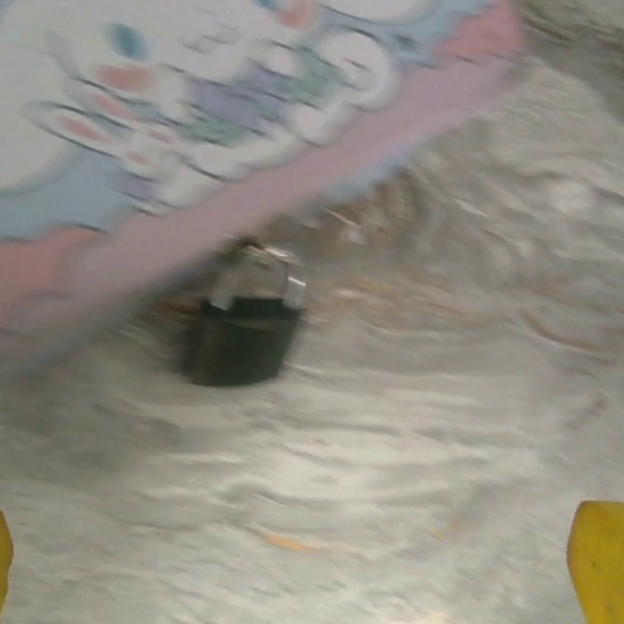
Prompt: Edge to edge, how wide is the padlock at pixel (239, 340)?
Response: It's about 1.3 in across.

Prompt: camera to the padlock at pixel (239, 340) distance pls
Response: Somewhere near 6.9 in.

